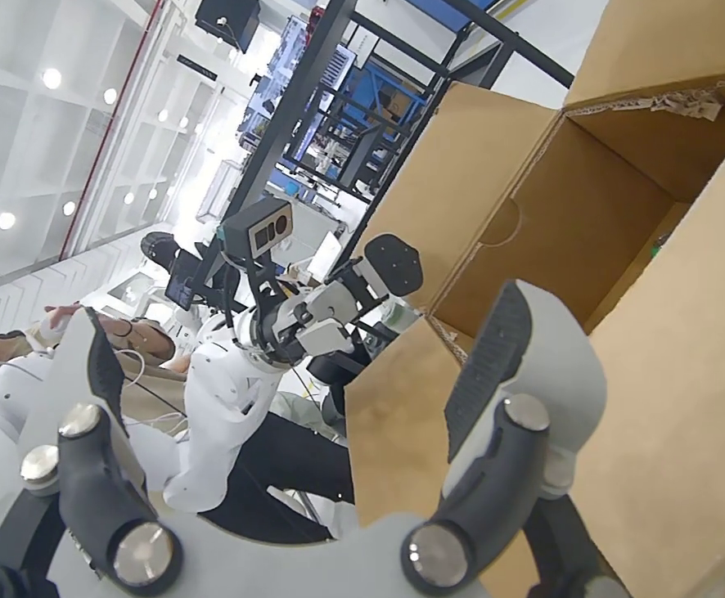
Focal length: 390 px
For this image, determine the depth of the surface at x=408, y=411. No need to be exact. 0.33 m.
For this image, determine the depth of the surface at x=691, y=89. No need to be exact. 0.24 m.
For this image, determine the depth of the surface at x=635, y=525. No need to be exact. 0.17 m.
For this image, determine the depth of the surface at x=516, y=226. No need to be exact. 0.41 m.
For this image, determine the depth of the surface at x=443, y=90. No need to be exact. 1.06 m.
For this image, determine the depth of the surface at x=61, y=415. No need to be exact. 0.08 m.
